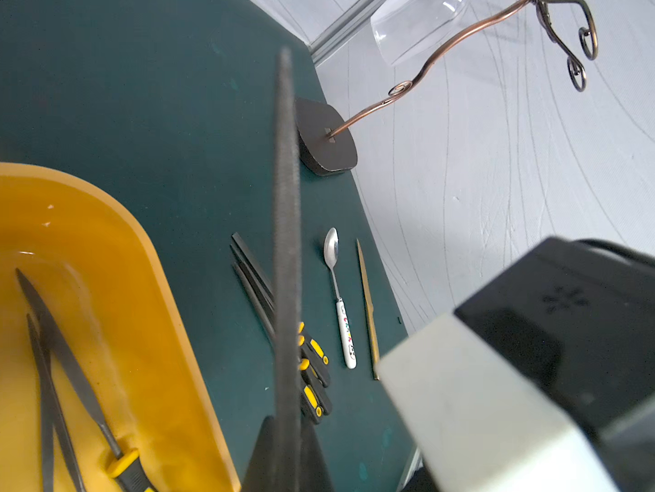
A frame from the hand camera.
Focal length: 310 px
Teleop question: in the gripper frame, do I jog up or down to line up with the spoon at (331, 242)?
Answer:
down
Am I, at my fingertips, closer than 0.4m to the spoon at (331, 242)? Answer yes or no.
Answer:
yes
